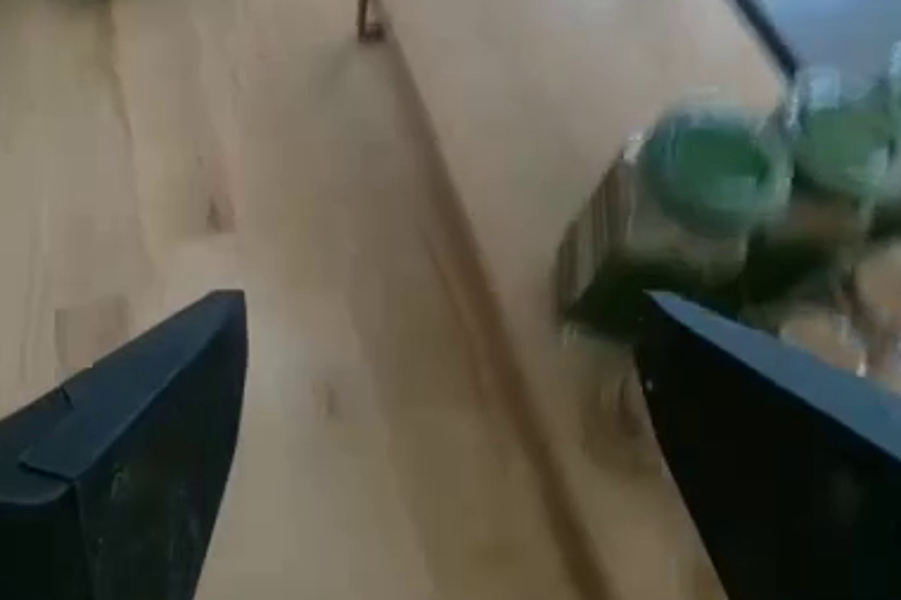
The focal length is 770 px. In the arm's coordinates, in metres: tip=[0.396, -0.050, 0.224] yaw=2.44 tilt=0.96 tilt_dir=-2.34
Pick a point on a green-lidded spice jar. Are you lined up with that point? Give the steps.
Green-lidded spice jar: pixel (693, 188)
Going straight down, the gripper lands at: (337, 566)
Offset right in the image ~ 0.096 m
Offset up in the image ~ 0.085 m
Image right, in the arm's axes = (cos(yaw), sin(yaw)) = (cos(2.44), sin(2.44)) = (-0.764, 0.645)
Image up, in the arm's axes = (-sin(yaw), cos(yaw)) = (-0.645, -0.764)
Move = offset right * image right + offset up * image up = 0.096 * (-0.764, 0.645) + 0.085 * (-0.645, -0.764) = (-0.128, -0.003) m
Target = tip + move = (0.396, -0.050) + (-0.128, -0.003) = (0.268, -0.053) m
Length of the move = sqrt((-0.128)**2 + (-0.003)**2) = 0.128 m
Lined up (within 0.02 m)? 0.128 >= 0.02, so no
